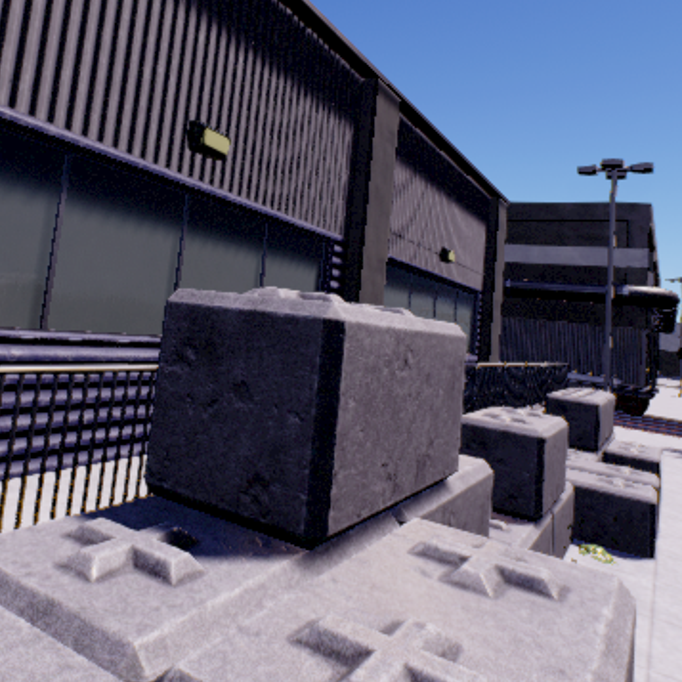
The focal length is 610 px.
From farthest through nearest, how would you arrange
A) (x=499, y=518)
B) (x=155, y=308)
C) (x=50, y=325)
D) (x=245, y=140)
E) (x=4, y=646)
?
1. (x=499, y=518)
2. (x=245, y=140)
3. (x=155, y=308)
4. (x=50, y=325)
5. (x=4, y=646)

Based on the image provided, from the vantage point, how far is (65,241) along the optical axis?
4.50m

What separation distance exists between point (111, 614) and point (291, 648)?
526 millimetres

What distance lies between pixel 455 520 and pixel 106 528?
2573 mm

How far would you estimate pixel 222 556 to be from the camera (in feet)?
7.94

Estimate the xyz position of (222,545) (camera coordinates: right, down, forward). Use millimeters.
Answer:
(-486, 786, 2532)

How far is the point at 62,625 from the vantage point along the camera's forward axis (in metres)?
1.81

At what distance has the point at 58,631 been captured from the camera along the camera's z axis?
180 centimetres

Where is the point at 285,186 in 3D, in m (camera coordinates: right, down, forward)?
(-0.68, -1.87, 7.13)

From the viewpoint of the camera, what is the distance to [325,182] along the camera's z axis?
8.03 m

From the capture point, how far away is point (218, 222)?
6244 mm

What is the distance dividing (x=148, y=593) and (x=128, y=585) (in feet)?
0.25

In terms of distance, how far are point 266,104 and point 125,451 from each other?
13.1ft

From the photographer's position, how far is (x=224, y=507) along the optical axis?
8.99 feet

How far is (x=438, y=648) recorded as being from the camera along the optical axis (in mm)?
2000

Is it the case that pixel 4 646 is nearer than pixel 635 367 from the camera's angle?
Yes

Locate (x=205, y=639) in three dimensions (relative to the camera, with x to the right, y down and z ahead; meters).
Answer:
(-0.42, 0.87, 1.95)

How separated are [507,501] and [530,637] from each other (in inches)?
221

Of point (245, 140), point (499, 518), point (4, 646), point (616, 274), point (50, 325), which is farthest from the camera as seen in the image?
point (616, 274)

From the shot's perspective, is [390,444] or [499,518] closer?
[390,444]

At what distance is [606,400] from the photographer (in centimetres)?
1493

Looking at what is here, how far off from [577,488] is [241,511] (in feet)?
28.5

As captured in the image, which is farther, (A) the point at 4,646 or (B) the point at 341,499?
(B) the point at 341,499
